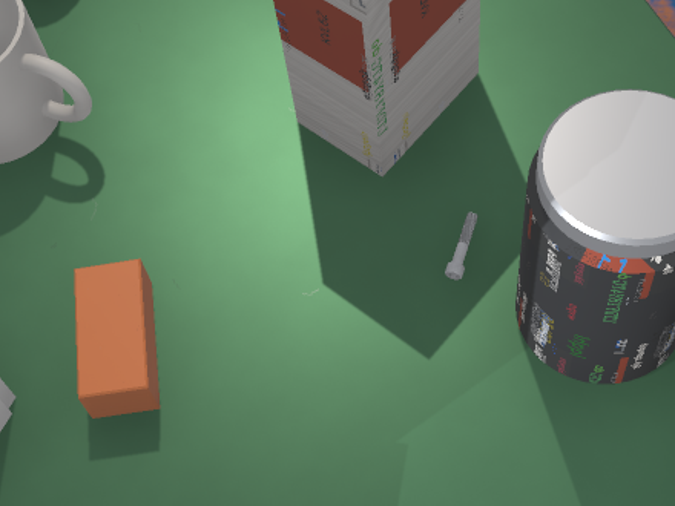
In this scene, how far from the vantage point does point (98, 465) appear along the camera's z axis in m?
0.636

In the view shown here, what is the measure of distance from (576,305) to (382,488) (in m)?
0.137

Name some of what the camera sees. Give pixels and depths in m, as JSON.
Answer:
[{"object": "bolt", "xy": [462, 247], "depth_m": 0.670}, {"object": "block", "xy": [115, 339], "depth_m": 0.634}, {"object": "box", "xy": [378, 8], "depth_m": 0.582}]

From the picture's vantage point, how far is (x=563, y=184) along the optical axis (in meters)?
0.523

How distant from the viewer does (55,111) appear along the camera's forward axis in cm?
71.7

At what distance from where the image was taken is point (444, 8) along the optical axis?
64.2cm

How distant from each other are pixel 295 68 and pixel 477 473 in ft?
0.772

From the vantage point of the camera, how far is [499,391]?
63.8 centimetres

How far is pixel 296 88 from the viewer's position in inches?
27.20

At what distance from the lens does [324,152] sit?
71.5cm

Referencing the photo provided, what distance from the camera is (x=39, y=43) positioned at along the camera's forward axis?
706 millimetres

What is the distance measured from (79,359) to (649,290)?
28.4cm

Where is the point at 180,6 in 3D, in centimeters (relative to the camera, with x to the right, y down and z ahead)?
(-10.0, -15.7, 77.7)

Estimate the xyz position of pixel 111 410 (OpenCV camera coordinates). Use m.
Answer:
(-0.119, 0.083, 0.640)
